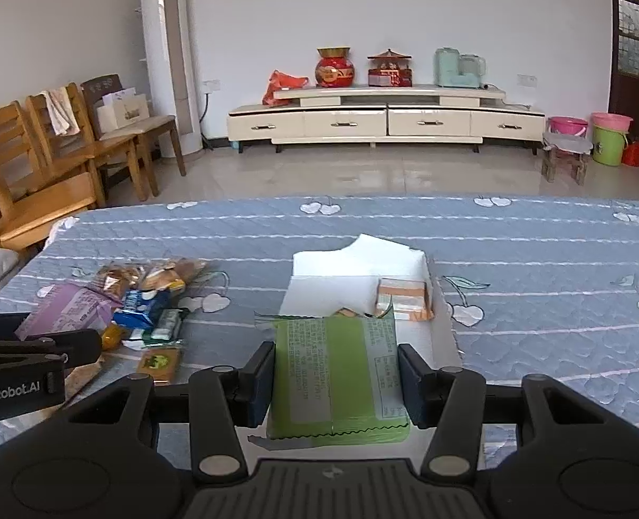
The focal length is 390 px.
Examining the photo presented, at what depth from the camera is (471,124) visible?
92.88 inches

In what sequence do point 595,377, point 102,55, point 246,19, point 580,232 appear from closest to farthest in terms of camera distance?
point 595,377, point 580,232, point 102,55, point 246,19

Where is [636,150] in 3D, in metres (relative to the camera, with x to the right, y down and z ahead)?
(2.199, -0.785, 2.017)

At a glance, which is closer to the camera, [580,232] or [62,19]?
[580,232]

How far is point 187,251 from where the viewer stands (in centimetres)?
54.7

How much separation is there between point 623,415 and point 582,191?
6.677 feet

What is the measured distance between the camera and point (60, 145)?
1844 millimetres

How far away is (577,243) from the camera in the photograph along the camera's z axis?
0.475 m

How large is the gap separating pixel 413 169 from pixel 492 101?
2.806 feet

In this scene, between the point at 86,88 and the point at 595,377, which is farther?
the point at 86,88

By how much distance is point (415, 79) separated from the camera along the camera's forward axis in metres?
2.460

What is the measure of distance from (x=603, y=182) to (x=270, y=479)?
2.545 meters

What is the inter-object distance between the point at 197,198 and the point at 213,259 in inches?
66.94

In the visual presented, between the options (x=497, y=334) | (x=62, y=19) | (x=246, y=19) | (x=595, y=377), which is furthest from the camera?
(x=246, y=19)

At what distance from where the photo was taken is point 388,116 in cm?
244.3

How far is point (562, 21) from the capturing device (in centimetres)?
196.5

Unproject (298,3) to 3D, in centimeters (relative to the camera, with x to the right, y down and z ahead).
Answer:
(-16.9, -176.7, 231.4)

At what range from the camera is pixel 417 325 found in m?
0.372

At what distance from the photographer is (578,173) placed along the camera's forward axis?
1867mm

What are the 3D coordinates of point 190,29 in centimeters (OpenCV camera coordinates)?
(-100.1, -172.9, 250.0)

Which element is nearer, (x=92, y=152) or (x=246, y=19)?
(x=92, y=152)

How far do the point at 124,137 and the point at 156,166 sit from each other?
748 millimetres

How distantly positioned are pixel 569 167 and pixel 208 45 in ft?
8.557
